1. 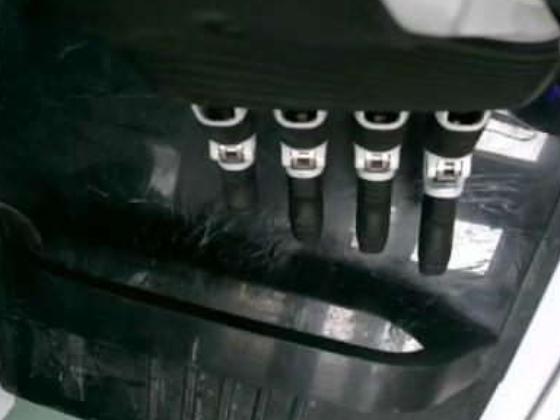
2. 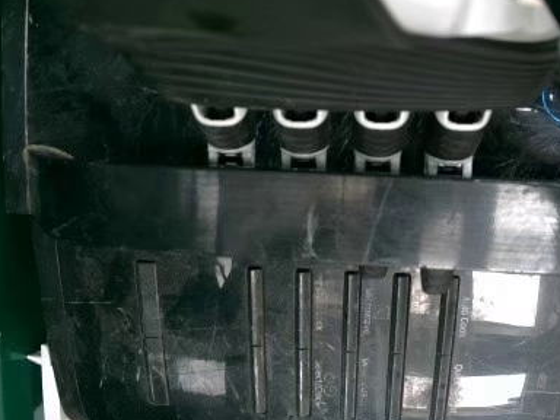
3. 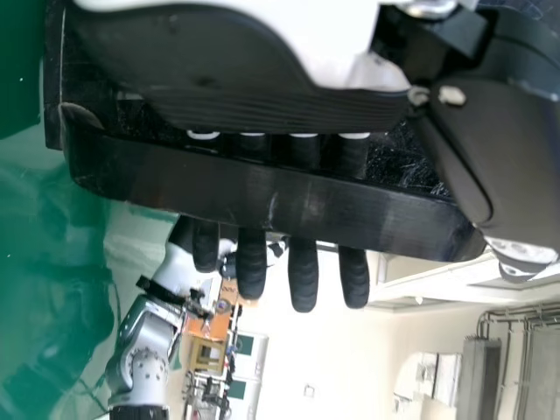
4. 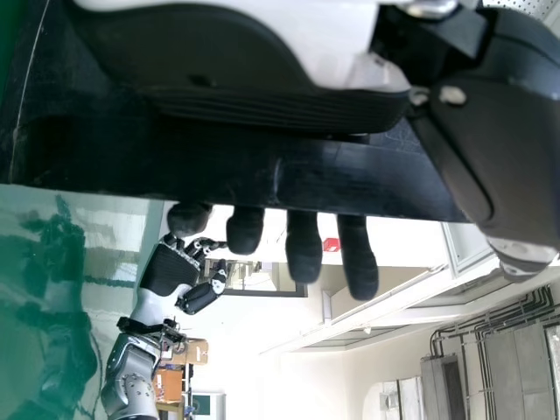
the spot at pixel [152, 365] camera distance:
37cm
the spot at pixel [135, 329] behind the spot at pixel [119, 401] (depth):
9cm
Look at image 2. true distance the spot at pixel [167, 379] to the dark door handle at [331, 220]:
11cm
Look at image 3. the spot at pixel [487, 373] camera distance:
310cm
